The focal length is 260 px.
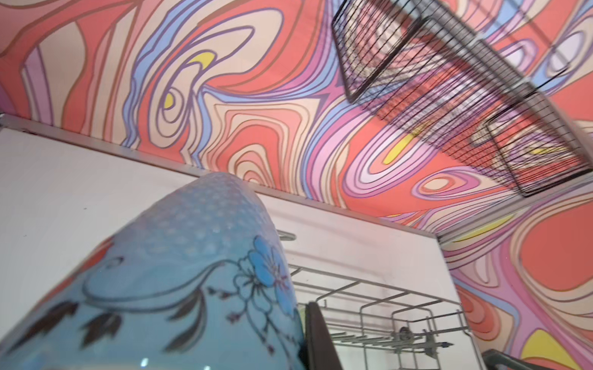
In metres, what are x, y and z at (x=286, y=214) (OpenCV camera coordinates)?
(-0.025, 0.064, 0.622)

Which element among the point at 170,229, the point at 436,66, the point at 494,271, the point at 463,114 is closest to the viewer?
the point at 170,229

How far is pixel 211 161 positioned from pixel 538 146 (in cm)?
76.4

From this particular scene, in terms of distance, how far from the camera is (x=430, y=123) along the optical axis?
53.5cm

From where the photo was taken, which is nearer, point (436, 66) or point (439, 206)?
point (436, 66)

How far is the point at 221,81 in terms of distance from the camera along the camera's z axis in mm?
426

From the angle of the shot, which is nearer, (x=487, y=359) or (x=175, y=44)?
(x=487, y=359)

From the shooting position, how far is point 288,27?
369mm

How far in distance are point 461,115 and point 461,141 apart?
0.08 metres

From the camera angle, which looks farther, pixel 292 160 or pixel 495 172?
pixel 495 172

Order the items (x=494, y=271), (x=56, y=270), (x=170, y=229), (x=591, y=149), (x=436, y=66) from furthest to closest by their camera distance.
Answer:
(x=494, y=271)
(x=591, y=149)
(x=436, y=66)
(x=56, y=270)
(x=170, y=229)

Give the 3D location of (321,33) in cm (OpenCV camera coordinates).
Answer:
(3.9, -21.5, 37.9)

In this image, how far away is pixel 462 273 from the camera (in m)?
0.87

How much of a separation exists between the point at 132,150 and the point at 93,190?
0.372ft

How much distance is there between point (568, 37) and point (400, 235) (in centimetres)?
55.5

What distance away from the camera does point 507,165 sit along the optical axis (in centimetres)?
44.4

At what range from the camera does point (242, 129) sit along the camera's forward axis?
508mm

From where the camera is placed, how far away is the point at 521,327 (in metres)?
0.71

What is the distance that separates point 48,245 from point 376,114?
0.58 metres

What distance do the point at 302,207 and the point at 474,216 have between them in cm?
60.2

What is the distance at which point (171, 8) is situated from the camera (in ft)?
1.10

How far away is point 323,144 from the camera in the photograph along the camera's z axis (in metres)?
0.56

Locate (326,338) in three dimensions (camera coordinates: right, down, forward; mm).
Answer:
(9, 42, 76)
